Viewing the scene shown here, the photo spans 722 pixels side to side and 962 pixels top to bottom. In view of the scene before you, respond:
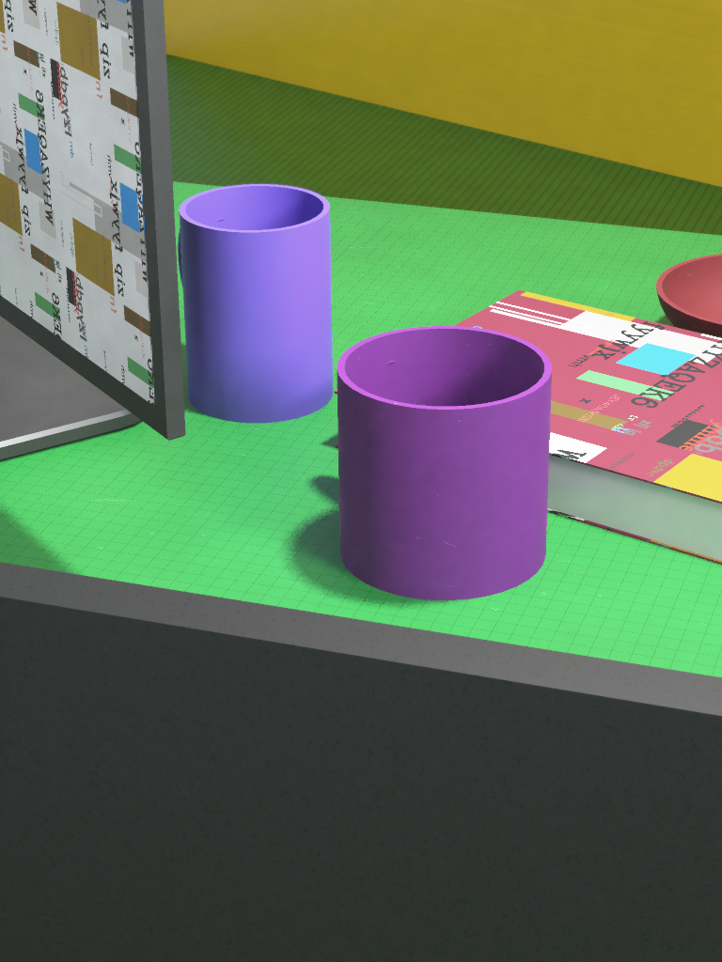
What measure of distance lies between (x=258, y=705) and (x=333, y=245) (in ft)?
2.140

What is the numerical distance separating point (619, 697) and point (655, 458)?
0.335 meters

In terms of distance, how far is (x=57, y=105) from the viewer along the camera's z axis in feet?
2.682

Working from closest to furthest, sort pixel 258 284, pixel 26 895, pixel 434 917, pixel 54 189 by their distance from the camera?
pixel 434 917 → pixel 26 895 → pixel 54 189 → pixel 258 284

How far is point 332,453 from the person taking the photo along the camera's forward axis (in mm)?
981

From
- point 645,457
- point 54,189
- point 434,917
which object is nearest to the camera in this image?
point 434,917

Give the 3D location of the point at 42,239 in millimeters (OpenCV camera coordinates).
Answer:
(-131, -100, 864)

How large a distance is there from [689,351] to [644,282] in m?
0.175

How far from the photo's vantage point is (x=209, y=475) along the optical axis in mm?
961

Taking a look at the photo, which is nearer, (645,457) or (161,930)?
(161,930)

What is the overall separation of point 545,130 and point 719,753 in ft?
13.531

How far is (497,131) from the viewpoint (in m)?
4.697

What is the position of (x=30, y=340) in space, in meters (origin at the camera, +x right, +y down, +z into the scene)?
(-0.171, -0.073, 1.085)

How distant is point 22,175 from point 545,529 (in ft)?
0.862

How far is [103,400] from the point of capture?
1.014 metres

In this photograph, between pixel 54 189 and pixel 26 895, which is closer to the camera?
pixel 26 895

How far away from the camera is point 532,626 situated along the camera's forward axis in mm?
834

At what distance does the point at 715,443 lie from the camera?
36.15 inches

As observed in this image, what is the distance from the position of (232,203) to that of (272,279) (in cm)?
7.1

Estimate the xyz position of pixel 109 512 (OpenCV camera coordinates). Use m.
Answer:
(-0.112, 0.014, 0.928)

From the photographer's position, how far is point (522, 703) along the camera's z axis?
0.592 meters

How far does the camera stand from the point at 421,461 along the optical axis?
828 mm
